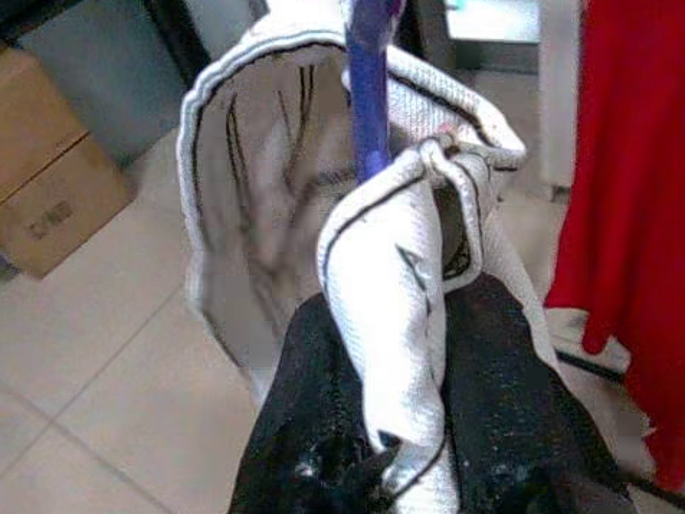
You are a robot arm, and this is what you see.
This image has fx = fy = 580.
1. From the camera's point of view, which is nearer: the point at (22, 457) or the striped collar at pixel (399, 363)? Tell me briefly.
The striped collar at pixel (399, 363).
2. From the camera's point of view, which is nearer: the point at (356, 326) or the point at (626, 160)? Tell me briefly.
The point at (356, 326).
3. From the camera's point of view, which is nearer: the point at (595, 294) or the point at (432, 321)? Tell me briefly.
The point at (432, 321).
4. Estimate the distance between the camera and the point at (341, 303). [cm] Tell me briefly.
It's roughly 6.2 cm from the lens.
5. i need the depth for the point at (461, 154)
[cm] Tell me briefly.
Its depth is about 7.2 cm.
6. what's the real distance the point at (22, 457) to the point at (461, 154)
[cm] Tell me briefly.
It comes to 120.2 cm.
